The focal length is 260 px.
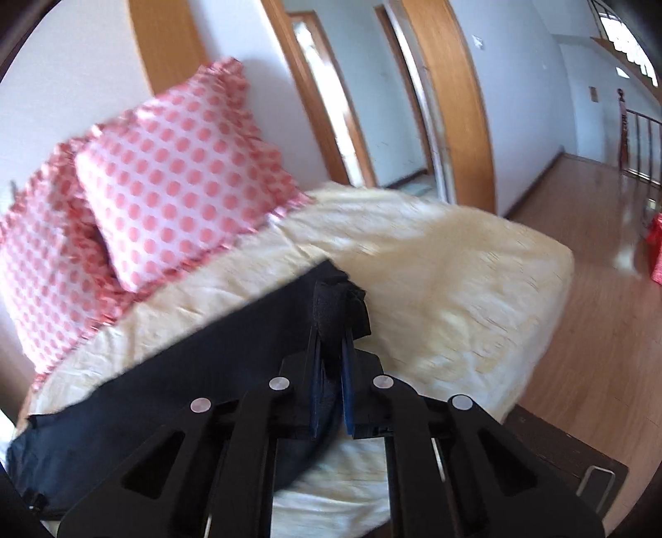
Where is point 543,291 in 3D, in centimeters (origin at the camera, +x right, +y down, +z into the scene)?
(16.4, 1.8, 14.5)

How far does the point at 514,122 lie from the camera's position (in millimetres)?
1285

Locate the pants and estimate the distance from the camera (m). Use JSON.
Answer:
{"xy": [166, 393], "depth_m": 0.167}

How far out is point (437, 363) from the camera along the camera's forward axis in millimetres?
139

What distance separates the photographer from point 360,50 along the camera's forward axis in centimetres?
184.3

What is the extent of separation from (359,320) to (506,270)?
13.5 centimetres

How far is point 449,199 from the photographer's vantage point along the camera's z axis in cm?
147.6

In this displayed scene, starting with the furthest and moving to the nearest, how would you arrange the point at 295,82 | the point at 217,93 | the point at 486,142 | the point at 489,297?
the point at 486,142, the point at 295,82, the point at 217,93, the point at 489,297

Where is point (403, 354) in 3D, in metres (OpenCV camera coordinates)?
(0.047, 0.055, 0.154)

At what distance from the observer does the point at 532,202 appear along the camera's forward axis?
5.419 feet

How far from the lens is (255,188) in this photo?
17.57 inches

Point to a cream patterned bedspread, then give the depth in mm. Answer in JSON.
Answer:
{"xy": [455, 265], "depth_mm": 203}

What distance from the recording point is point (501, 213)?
1.41 metres

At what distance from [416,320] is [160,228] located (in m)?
0.42

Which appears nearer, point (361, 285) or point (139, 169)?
point (361, 285)

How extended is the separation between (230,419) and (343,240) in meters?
0.26

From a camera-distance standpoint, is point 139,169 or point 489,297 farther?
point 139,169

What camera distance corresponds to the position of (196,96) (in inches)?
14.15

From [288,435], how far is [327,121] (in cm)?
73.0
